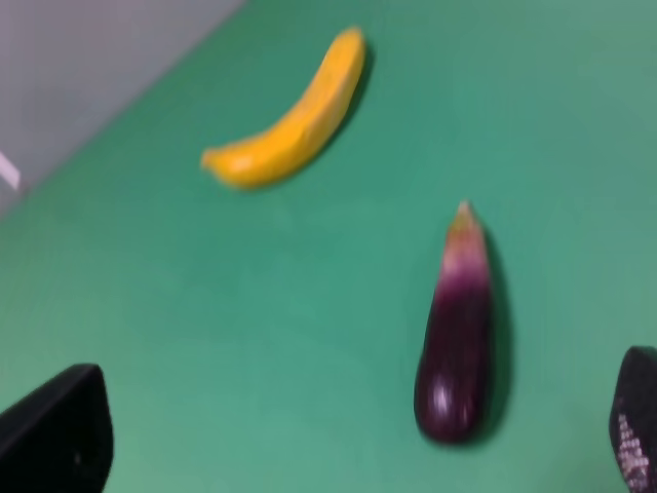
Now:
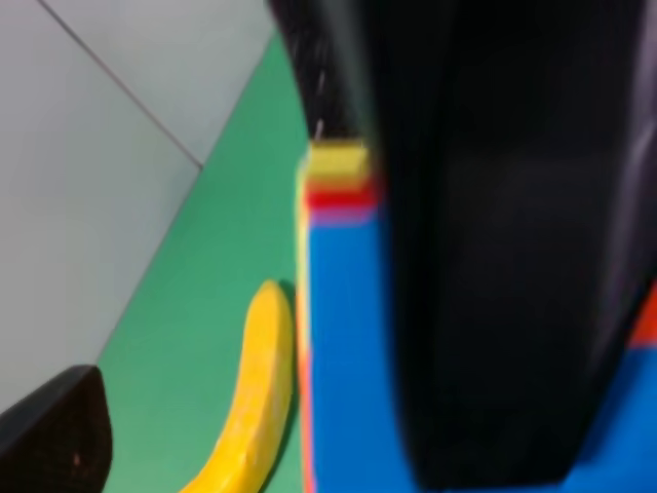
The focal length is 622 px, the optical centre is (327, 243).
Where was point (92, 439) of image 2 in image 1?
on the gripper
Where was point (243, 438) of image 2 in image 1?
[302, 123]
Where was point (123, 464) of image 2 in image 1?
[189, 127]
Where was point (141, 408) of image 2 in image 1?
[214, 94]
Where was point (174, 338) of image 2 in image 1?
[256, 54]
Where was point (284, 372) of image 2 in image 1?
[346, 96]
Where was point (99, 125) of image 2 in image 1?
out of view
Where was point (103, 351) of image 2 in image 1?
[191, 47]
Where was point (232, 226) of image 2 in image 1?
out of view
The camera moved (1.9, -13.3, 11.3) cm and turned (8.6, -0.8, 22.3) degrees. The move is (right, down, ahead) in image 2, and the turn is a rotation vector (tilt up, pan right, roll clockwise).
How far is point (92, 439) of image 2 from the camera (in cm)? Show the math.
Match in image 1: it moves with the camera, so can't triangulate
Depth: about 10.3 cm
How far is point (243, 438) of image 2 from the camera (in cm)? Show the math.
Match in image 1: (302, 123)
Lens distortion: small
Corrected for the turn = (302, 123) rotated by (-8.6, 0.8, -22.3) degrees = (286, 232)
Parallax in y = 232 - 438 = -206 px
Pixels from centre = 232 - 243 = -11 px
Depth = (focal length * move down - pixels from centre * move ahead) / parallax = (622 * (-13.3) - (-11) * 11.3) / (-206) = (-8272.6 - (-124.3)) / (-206) = -8148.3 / (-206) = 39.6 cm
